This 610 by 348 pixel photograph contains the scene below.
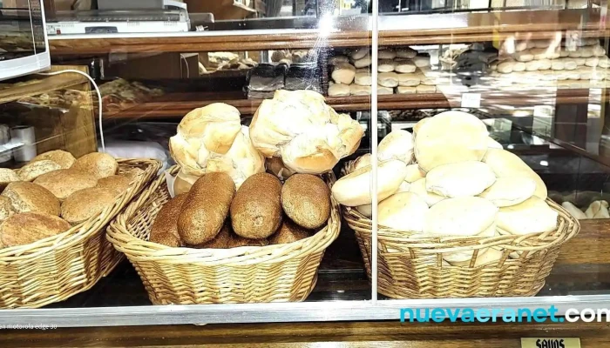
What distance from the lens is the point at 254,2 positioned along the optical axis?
7.16 feet

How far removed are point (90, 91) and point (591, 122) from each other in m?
2.07

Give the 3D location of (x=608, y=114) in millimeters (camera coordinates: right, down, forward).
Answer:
(1318, -259, 2297)

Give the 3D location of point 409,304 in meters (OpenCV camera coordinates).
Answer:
(0.20, 0.25, 1.00)

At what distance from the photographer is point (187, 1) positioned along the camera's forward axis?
222cm

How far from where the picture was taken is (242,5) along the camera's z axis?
220 cm

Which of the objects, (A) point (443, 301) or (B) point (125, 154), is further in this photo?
(B) point (125, 154)

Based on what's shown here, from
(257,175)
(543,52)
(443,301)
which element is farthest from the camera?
(543,52)

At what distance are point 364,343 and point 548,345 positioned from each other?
36 cm

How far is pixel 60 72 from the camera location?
176cm

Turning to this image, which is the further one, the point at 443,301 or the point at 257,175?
the point at 257,175

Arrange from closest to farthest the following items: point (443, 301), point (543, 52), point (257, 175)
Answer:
point (443, 301) → point (257, 175) → point (543, 52)

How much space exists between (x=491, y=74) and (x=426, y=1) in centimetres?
57

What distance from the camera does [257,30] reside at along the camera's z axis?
2.00 metres

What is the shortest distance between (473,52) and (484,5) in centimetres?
29

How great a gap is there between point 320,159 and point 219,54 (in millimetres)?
1032

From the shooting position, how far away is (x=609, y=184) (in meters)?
2.01

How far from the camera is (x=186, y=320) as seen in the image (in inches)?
39.7

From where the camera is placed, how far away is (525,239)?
0.96 meters

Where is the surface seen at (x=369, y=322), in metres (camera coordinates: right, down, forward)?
(0.13, 0.31, 1.10)

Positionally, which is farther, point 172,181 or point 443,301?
point 172,181

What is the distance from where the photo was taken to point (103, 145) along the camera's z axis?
186 centimetres

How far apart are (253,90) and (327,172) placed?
735 millimetres
